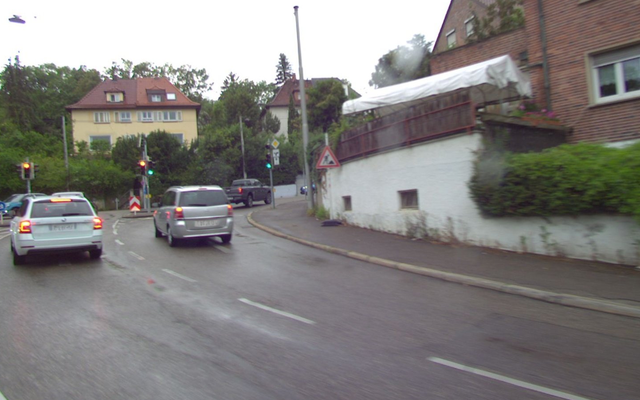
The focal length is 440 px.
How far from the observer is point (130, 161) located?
45.1 m

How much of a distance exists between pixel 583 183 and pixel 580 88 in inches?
243

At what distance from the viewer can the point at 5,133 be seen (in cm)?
5078

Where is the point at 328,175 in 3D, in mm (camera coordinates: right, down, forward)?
(308, -864, 16014)

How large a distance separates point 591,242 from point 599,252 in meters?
0.19

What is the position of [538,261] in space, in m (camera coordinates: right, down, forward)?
(4.20, 1.16, 8.78)

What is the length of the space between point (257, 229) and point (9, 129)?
49.6 metres

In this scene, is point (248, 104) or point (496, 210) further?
point (248, 104)

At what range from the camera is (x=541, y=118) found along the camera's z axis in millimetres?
13319

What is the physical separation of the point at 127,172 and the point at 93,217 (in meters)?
39.2

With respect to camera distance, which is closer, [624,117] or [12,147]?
[624,117]

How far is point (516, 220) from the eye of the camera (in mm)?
8862

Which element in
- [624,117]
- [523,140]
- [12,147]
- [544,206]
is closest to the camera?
[544,206]

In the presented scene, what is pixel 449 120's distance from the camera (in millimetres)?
10076

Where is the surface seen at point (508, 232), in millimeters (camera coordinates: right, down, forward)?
(3834, 633, 9230)

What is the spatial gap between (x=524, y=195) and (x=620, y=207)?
166 centimetres

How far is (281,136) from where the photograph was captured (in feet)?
199

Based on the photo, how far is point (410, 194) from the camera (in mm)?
11406

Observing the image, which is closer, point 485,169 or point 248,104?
point 485,169

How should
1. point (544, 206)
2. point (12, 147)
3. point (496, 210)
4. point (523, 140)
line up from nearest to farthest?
point (544, 206), point (496, 210), point (523, 140), point (12, 147)

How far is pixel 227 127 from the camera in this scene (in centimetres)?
5758

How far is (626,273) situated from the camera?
760cm

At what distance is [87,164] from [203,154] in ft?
38.4
